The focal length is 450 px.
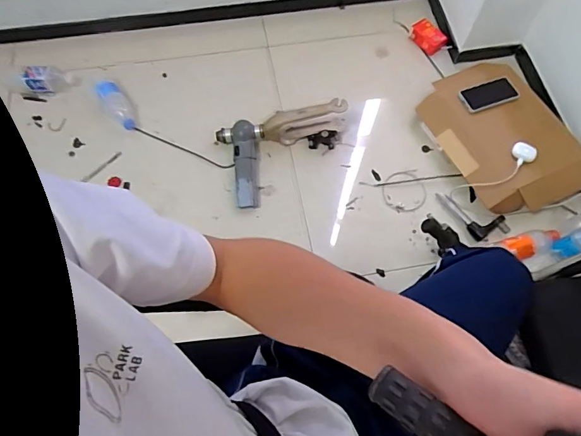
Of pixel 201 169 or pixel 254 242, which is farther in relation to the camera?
pixel 201 169

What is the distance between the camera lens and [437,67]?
140.7 centimetres

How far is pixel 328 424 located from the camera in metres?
0.447

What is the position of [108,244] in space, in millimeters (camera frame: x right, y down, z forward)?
(-117, 17, 287)

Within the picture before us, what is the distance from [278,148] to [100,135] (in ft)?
1.653

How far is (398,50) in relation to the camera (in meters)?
1.460

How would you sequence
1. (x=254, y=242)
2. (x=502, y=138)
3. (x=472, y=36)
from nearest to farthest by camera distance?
(x=254, y=242) → (x=502, y=138) → (x=472, y=36)

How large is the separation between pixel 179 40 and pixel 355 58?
56.9 centimetres

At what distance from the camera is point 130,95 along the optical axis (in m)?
1.404

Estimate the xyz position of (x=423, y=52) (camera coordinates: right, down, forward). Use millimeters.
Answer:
(426, -529, 1427)

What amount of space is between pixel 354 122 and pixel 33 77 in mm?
913

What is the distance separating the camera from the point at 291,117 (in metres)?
1.204

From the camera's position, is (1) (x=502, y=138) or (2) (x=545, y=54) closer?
(1) (x=502, y=138)

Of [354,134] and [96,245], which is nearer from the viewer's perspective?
[96,245]

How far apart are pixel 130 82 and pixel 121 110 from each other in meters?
0.185

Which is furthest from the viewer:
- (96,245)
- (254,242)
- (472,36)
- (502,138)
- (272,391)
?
(472,36)

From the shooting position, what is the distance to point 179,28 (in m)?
1.398

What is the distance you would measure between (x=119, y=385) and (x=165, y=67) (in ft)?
4.243

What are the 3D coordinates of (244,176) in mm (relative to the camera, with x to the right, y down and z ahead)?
(-126, -113, 1223)

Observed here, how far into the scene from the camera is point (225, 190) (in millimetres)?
1225

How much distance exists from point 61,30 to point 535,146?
1.373 meters

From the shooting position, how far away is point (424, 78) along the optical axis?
4.685 ft

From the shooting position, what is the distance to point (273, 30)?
1461 mm
